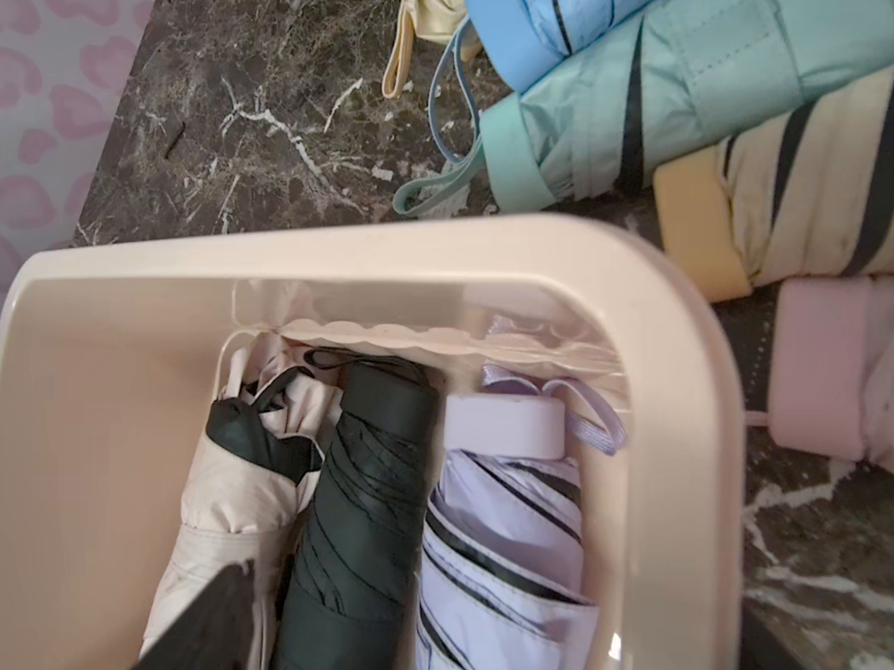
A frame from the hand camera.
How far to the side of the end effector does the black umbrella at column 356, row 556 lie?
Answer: 3.4 cm left, more or less.
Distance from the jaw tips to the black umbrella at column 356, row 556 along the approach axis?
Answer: Approx. 7.3 cm.
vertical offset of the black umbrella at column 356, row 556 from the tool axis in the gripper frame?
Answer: Go 8.0 cm down.
